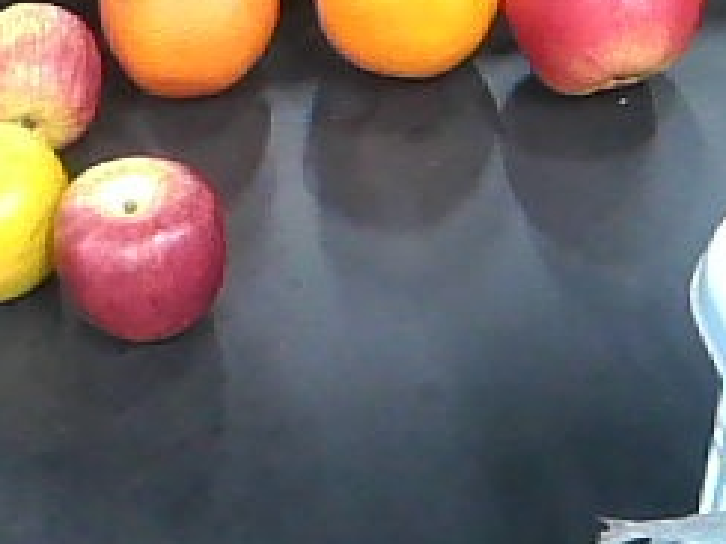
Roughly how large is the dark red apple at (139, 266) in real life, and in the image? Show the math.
True span ≈ 7.8 cm
Edge pixels: (139, 156), (139, 340)
Span in the image = 340 - 156 = 184 px
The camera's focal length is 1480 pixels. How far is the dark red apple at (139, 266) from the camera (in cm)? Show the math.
Depth = focal length × true span / span in the image = 1480 × 7.8 / 184 = 62.7 cm
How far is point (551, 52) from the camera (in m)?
0.698
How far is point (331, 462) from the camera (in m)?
0.602
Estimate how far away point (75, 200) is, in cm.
62.7
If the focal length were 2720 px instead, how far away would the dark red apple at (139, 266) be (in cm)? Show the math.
Depth = focal length × true span / span in the image = 2720 × 7.8 / 184 = 115.3 cm
